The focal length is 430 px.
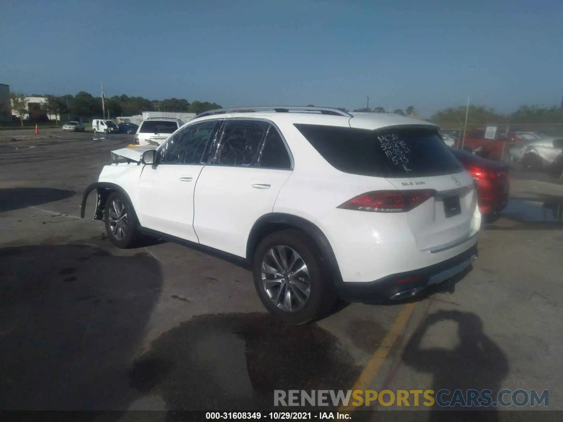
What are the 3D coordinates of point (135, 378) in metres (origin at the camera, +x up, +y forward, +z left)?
(-1.23, 3.18, 1.07)

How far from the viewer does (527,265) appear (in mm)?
5715

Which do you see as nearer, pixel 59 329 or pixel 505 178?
pixel 59 329

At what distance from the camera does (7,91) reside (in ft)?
246

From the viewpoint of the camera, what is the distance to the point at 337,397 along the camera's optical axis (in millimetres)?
3041

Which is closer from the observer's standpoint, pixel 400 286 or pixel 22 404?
pixel 22 404

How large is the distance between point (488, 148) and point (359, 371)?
59.0ft

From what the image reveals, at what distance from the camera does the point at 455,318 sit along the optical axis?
4.18 meters

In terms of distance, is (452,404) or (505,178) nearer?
(452,404)

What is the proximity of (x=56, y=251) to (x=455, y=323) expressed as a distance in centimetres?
515

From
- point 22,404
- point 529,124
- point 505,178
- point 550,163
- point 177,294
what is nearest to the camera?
point 22,404

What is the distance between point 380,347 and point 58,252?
456cm

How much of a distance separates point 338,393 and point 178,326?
161 centimetres

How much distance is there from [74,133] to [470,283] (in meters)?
55.5

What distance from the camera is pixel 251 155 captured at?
432 centimetres

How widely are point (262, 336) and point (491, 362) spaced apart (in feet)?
6.12

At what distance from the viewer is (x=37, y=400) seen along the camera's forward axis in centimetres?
292

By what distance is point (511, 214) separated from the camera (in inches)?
345

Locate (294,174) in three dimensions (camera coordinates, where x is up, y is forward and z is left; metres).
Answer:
(0.32, 3.82, -0.11)

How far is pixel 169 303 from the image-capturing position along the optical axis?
14.5 feet

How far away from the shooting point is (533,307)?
14.7ft

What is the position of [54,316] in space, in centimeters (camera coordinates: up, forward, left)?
(-99, 410, 214)

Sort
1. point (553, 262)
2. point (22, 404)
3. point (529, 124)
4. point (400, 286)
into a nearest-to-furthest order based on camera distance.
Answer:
1. point (22, 404)
2. point (400, 286)
3. point (553, 262)
4. point (529, 124)
